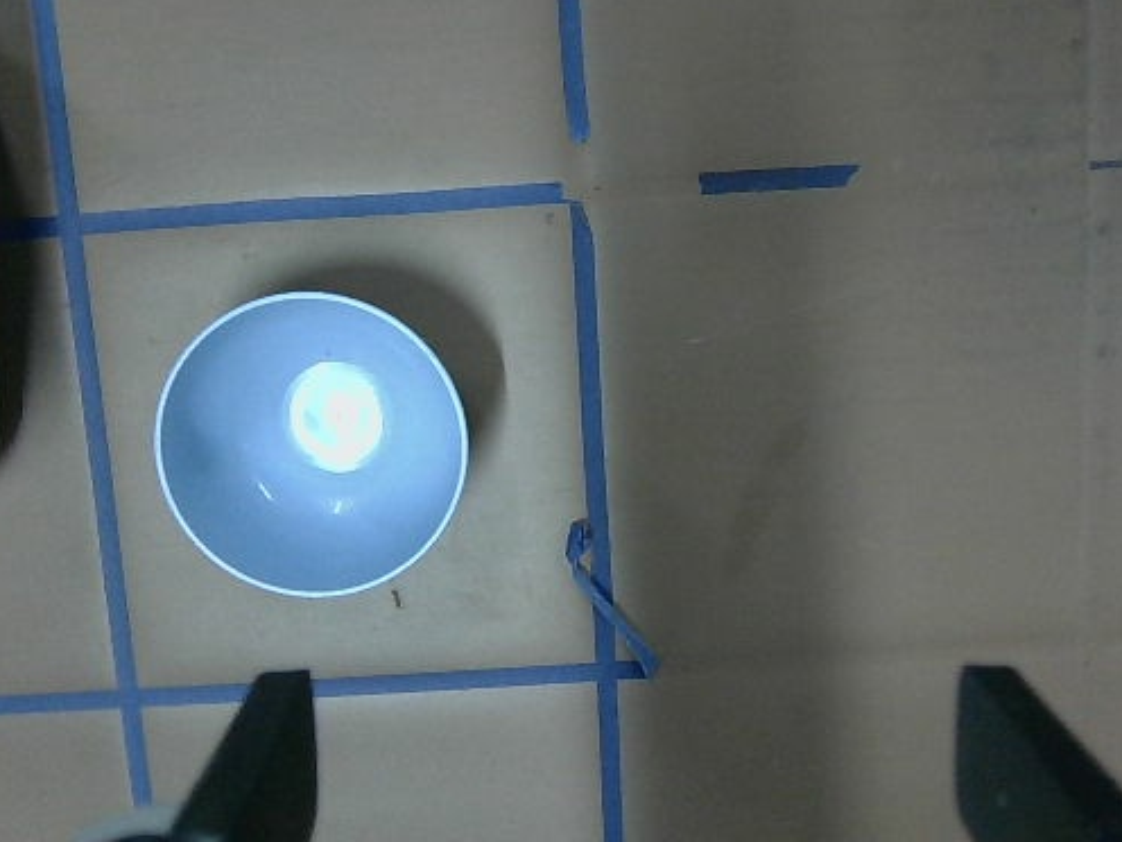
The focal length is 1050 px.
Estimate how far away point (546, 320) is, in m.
0.500
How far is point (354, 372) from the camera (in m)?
0.499
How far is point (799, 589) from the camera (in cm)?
51.8
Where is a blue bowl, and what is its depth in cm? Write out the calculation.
Position in the image: (311, 444)
Endpoints: (164, 395), (458, 493)
Apparent size = √((458 - 164)² + (493 - 395)²) = 310 px
Physical size ≈ 13.6 cm
Distance = focal length × physical size / apparent size = 1050 × 13.6 / 310 = 46.1 cm
